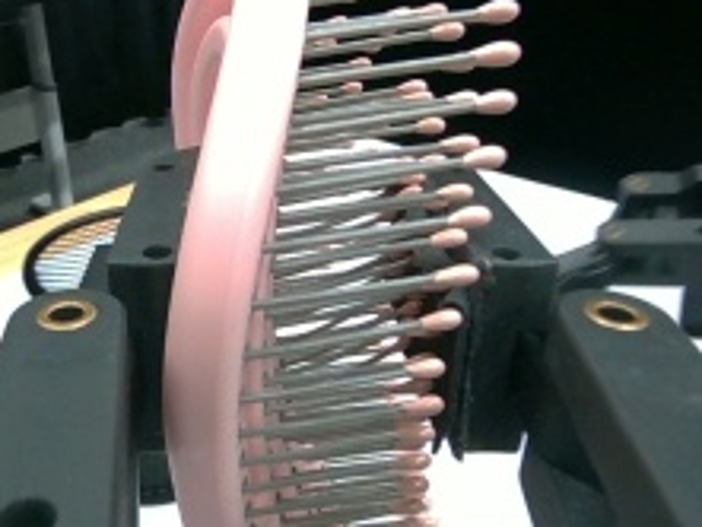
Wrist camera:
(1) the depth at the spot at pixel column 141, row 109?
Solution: 242.9 cm
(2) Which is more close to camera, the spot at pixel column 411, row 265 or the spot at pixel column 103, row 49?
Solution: the spot at pixel column 411, row 265
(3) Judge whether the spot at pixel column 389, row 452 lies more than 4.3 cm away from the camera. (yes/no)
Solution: yes
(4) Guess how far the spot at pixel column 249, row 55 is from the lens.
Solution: 7.8 cm
